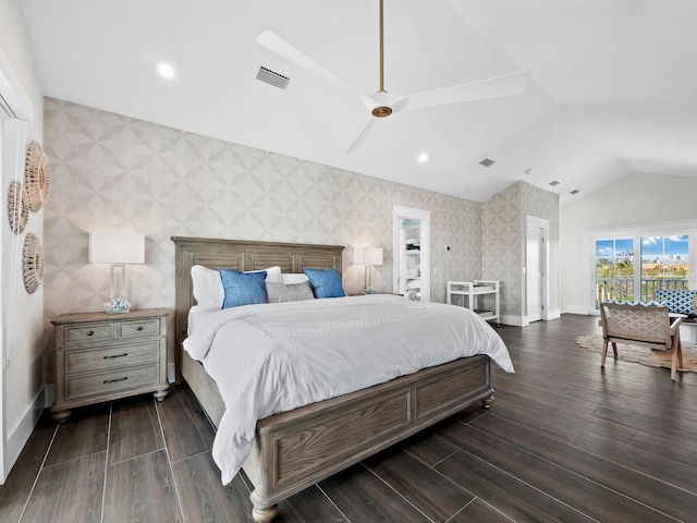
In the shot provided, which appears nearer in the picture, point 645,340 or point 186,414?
point 186,414

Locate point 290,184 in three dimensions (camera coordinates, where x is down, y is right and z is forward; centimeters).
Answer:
(-100, -76, 418)

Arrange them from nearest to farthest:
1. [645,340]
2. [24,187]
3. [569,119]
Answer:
[24,187]
[645,340]
[569,119]

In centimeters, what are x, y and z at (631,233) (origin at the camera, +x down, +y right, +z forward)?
(-61, 616, 700)

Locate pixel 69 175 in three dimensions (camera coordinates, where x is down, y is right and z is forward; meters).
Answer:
(-0.77, -2.52, 2.89)

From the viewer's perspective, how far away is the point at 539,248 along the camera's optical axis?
699 cm

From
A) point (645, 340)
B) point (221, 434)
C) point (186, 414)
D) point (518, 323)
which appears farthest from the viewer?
point (518, 323)

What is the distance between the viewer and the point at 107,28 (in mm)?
2422

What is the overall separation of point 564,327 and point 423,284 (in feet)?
9.31

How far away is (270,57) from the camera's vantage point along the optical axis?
2807 millimetres

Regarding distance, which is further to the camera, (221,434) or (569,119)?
(569,119)

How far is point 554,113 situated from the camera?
14.4 feet

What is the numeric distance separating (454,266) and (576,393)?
362 centimetres

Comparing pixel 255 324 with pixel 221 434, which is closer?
pixel 221 434

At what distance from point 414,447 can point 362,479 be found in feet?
1.57

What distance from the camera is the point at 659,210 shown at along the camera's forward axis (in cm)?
662

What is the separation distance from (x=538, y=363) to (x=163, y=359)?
13.3 feet

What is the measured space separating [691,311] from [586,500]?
486 cm

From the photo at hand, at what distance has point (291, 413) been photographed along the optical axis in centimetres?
158

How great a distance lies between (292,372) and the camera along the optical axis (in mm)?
1617

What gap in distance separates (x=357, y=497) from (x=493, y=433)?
1161mm

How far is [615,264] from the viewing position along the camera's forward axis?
7246 millimetres

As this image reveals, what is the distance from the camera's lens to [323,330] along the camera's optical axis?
1.93 m
